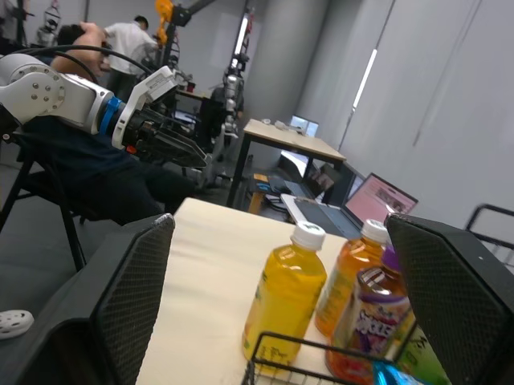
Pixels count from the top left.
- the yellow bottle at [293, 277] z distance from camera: 0.294 m
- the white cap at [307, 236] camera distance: 0.295 m
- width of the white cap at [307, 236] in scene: 0.029 m
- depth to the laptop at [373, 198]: 1.247 m
